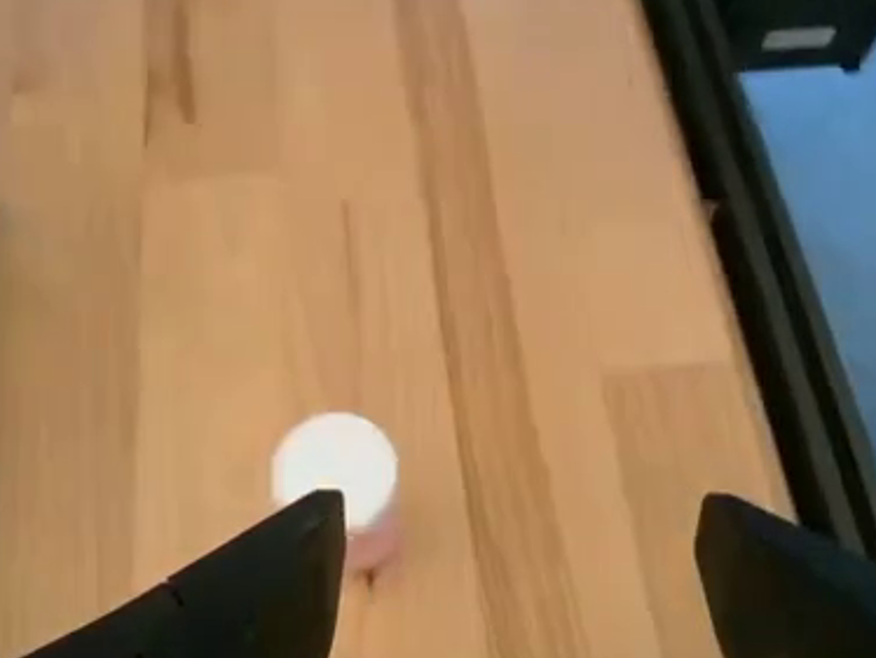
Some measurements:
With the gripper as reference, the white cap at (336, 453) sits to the left.
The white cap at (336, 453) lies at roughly 163 mm from the camera.
